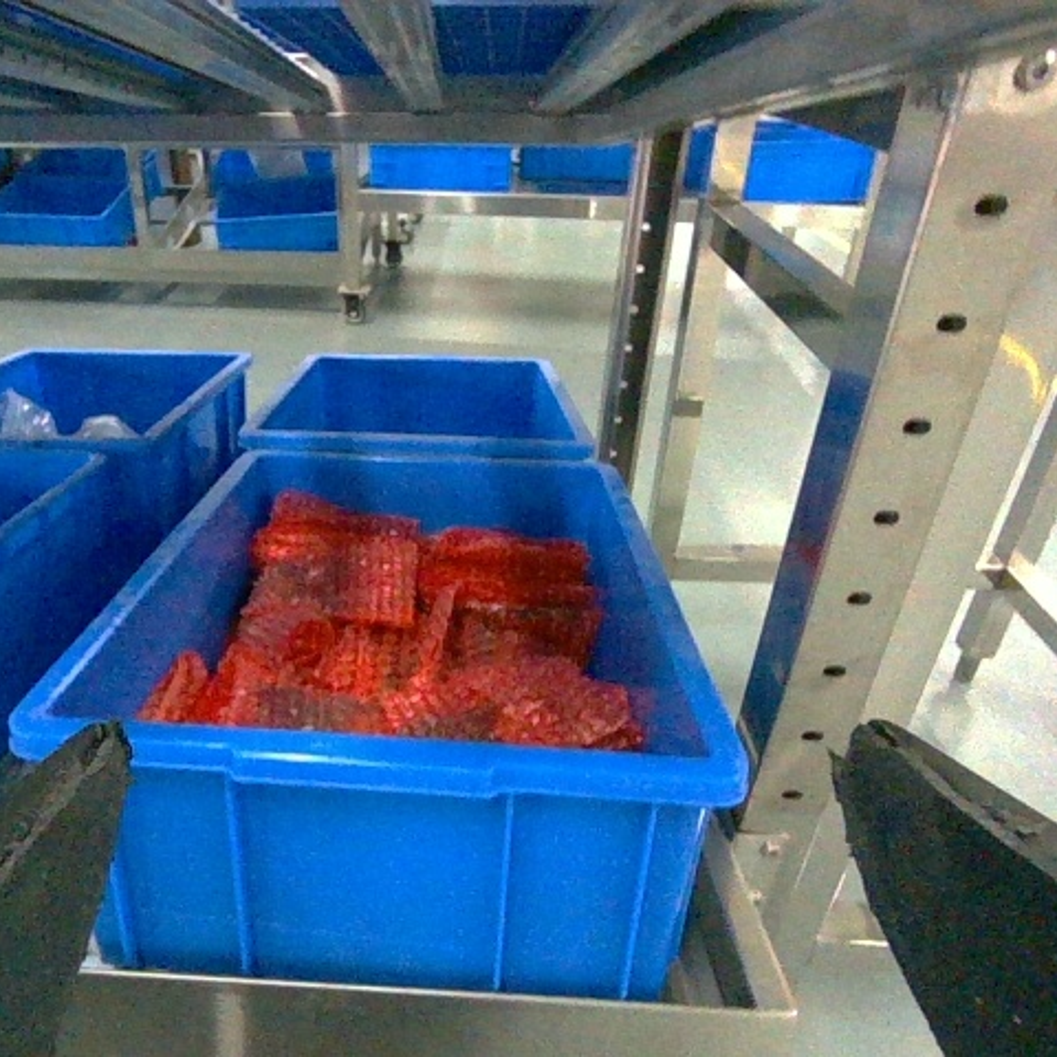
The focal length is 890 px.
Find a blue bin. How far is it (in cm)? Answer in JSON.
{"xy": [282, 853], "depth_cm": 44.1}
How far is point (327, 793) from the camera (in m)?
0.421
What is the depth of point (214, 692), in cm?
56.9
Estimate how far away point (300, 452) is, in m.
0.861
